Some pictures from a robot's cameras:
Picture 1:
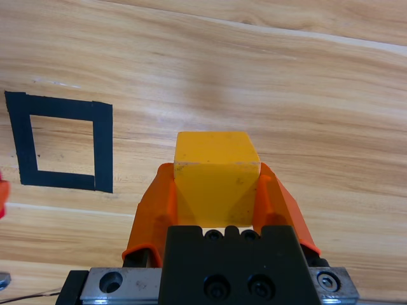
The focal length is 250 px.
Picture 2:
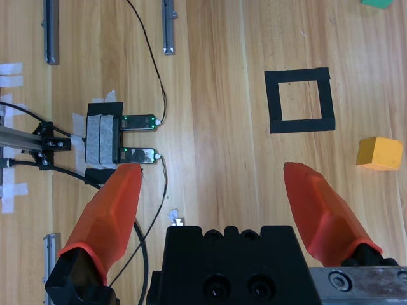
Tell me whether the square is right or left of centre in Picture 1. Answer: Left.
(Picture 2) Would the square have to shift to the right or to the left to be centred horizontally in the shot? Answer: Left.
